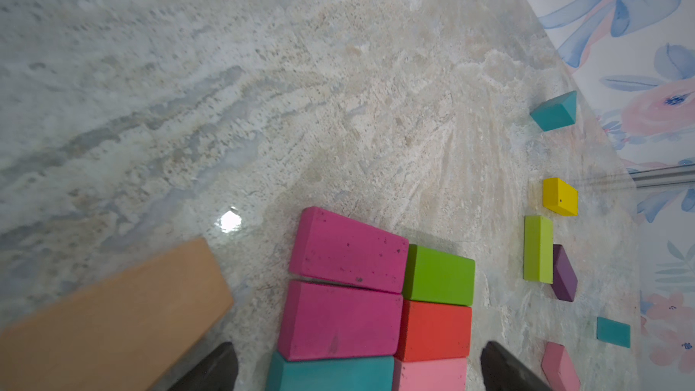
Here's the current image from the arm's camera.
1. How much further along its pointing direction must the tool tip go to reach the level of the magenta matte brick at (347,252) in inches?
1.4 inches
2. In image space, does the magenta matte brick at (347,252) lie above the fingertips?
yes
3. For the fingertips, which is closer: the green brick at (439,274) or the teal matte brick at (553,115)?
the green brick
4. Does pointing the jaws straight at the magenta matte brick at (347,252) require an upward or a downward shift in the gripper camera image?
up
